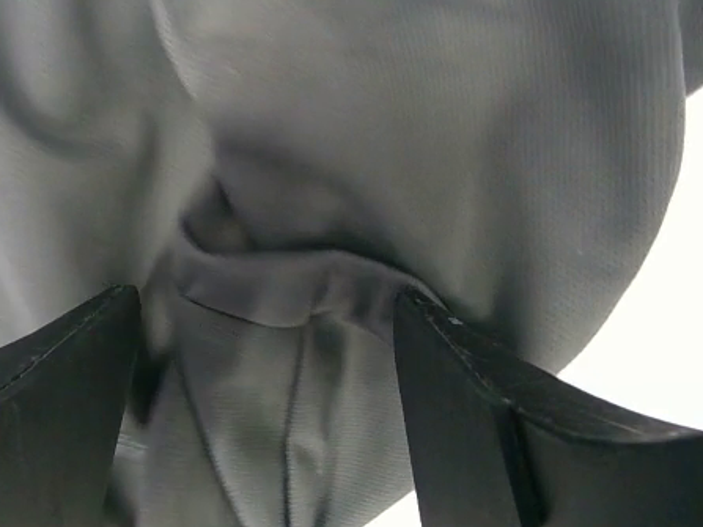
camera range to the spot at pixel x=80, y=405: 4 in
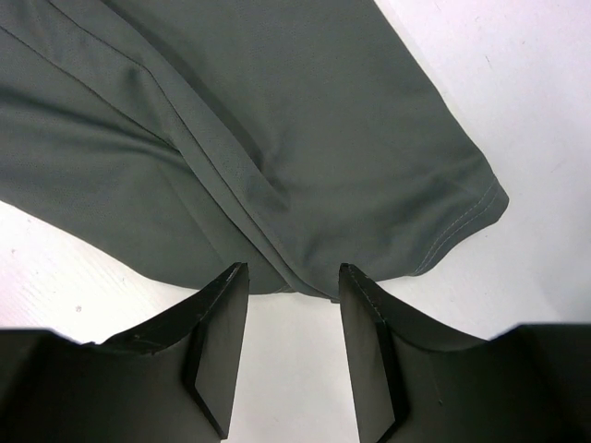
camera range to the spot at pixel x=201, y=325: 3 in
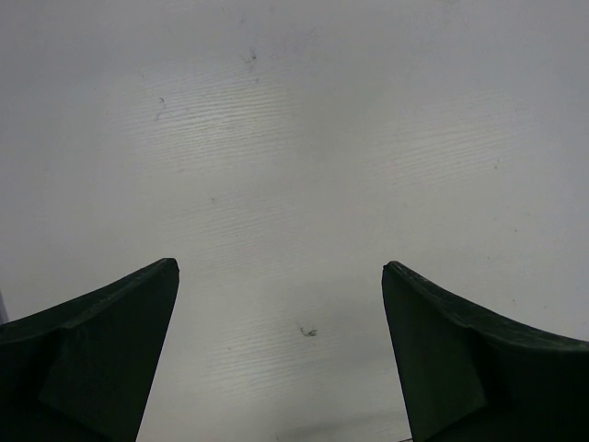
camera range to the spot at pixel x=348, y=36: 13 in
